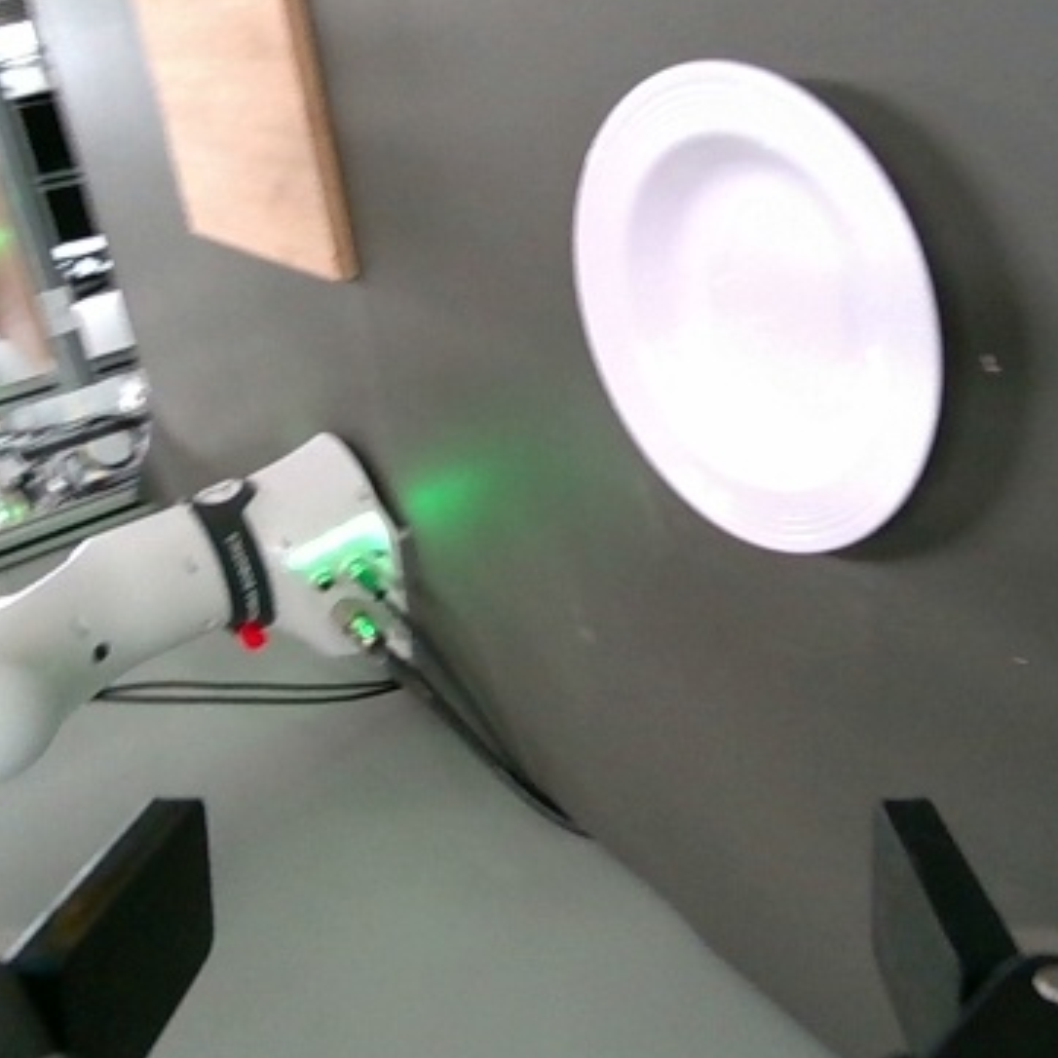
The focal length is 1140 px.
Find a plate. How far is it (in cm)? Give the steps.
Pixel: (755, 293)
Edge pixels: (646, 80), (871, 530)
Apparent span = sqrt((871 - 646)^2 + (530 - 80)^2) = 503 px
Actual span ≈ 21.3 cm
Depth = focal length * actual span / apparent span = 1140 * 21.3 / 503 = 48.3 cm
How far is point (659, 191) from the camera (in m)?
0.518
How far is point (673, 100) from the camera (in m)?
0.478
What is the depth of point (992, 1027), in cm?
9.8
